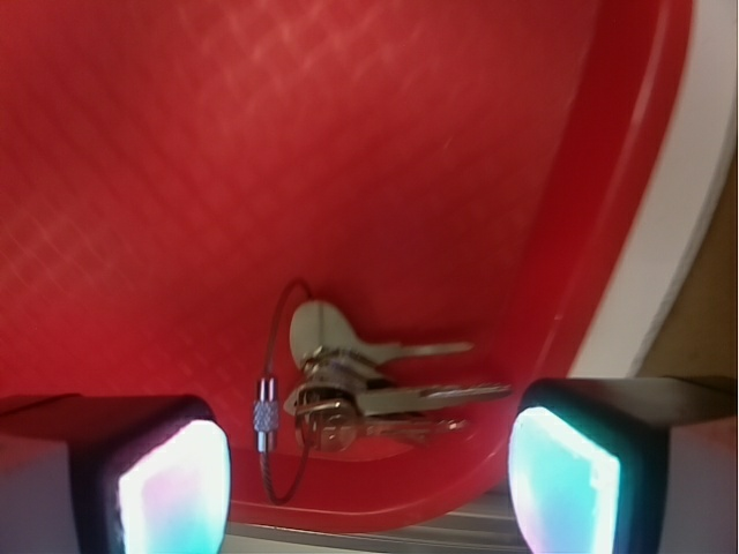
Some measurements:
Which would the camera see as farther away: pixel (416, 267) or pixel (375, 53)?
Pixel (416, 267).
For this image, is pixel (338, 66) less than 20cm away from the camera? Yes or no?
Yes.
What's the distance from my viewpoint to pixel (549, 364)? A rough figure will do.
Approximately 10cm.
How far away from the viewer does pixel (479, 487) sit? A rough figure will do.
Approximately 12cm.
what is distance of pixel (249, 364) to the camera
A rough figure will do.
Approximately 12cm.
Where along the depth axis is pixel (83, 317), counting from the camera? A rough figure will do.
Approximately 11cm.
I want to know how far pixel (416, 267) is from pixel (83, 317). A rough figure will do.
Approximately 10cm.
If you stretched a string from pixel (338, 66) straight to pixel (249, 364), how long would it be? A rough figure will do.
Approximately 9cm.
